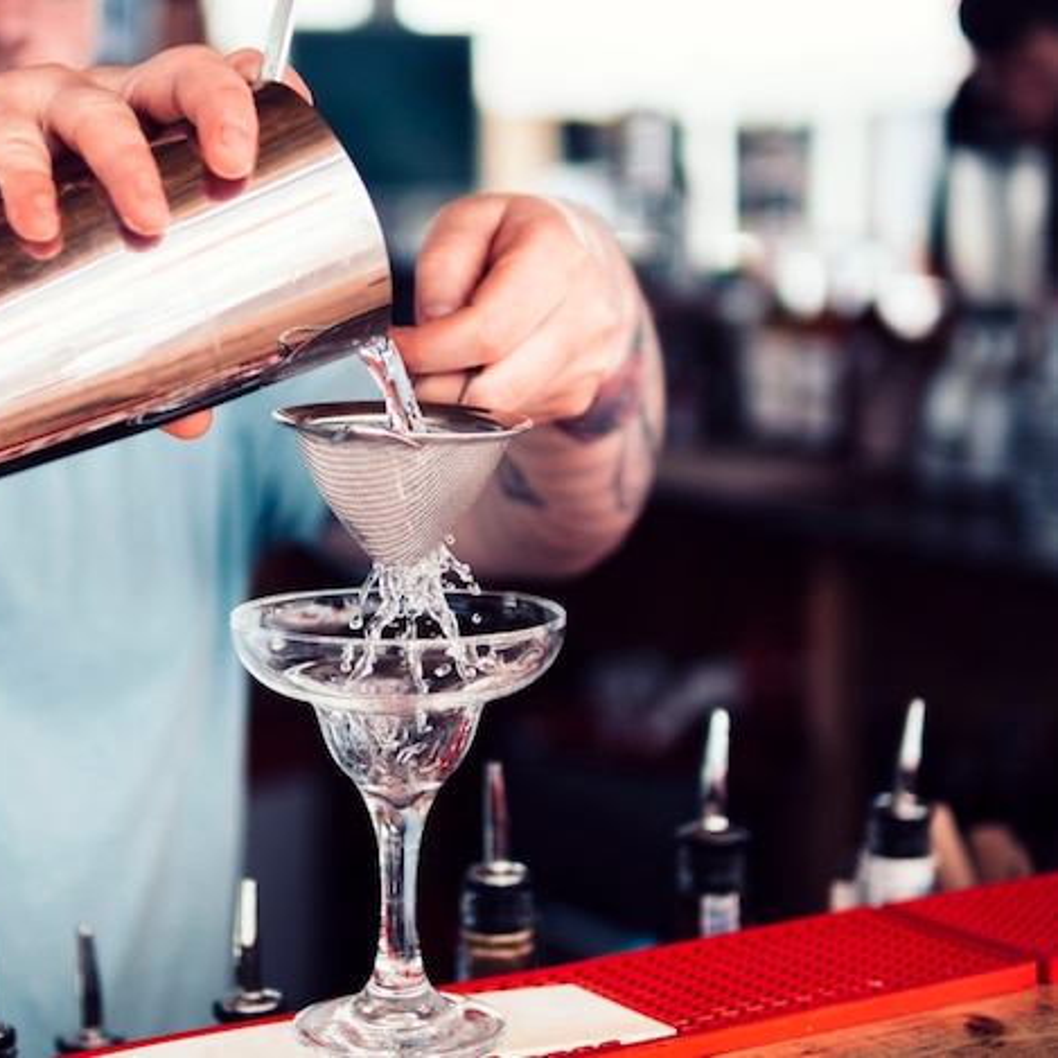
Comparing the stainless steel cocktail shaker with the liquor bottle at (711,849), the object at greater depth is the liquor bottle.
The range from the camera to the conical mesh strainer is 93.2 cm.
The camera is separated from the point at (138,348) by 88.1 cm.
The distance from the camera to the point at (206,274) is 88.2 cm.
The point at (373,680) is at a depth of 89.8 cm.
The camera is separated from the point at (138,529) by 130.2 cm.
